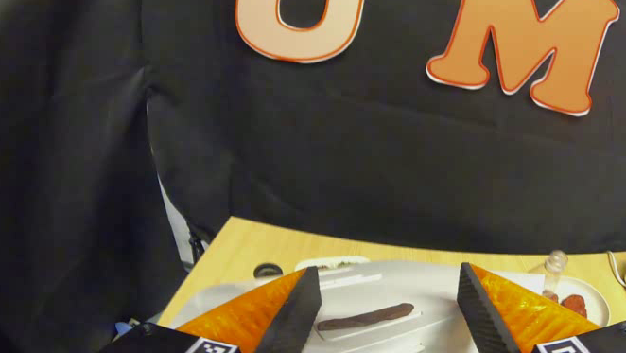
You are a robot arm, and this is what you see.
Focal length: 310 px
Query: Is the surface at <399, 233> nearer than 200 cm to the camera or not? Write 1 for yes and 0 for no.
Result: 1
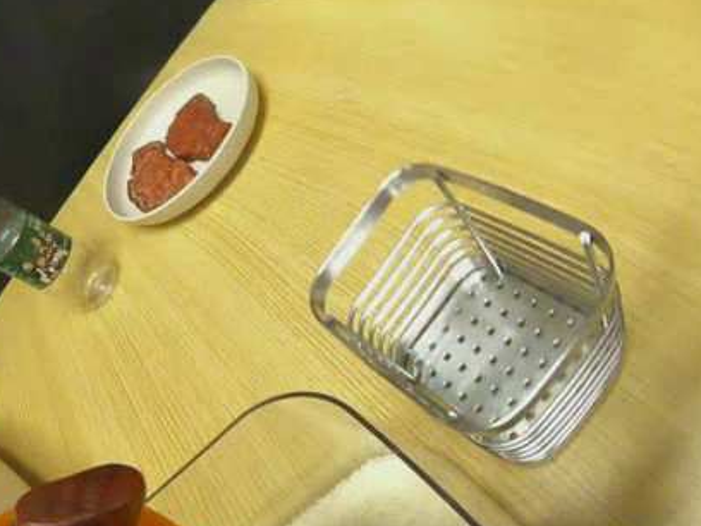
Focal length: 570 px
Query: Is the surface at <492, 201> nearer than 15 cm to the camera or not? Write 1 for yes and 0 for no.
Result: 0
